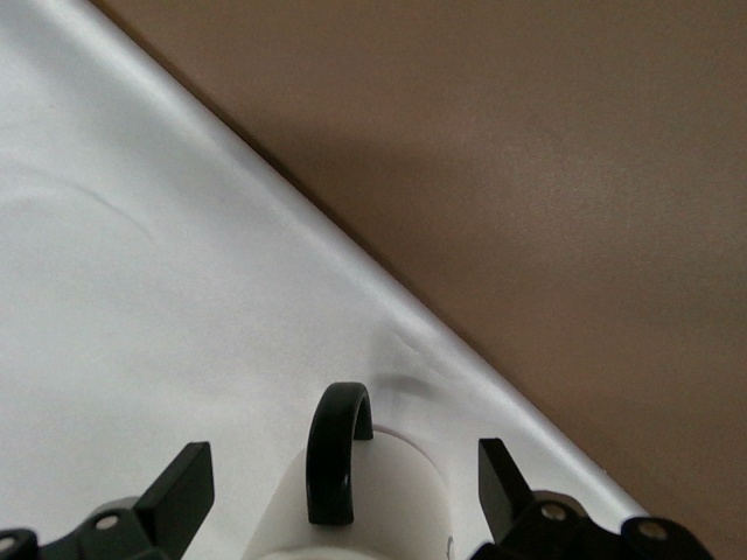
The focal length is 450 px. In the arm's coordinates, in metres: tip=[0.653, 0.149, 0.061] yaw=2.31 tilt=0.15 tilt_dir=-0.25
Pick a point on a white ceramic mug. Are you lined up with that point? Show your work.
White ceramic mug: pixel (367, 501)
Going straight down, the gripper lands at: (346, 446)
Error right in the picture: about 0.006 m
Error up in the picture: about -0.024 m
Picture right, in the arm's axes = (cos(yaw), sin(yaw)) = (cos(2.31), sin(2.31)) = (-0.674, 0.739)
Picture up, in the arm's axes = (-sin(yaw), cos(yaw)) = (-0.739, -0.674)
Move = error right * picture right + error up * picture up = 0.006 * (-0.674, 0.739) + (-0.024) * (-0.739, -0.674) = (0.014, 0.021) m
Goal = tip + move = (0.653, 0.149) + (0.014, 0.021) = (0.667, 0.170) m
Distance to move = sqrt(0.014^2 + 0.021^2) = 0.025 m
Lined up (within 0.02 m)? 0.025 >= 0.02, so no
